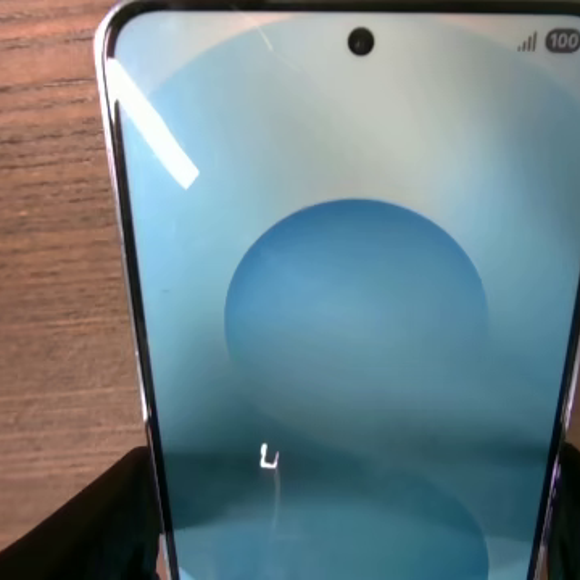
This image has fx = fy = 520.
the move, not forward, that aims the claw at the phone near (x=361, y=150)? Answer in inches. 0.1 to the right, 2.3 up
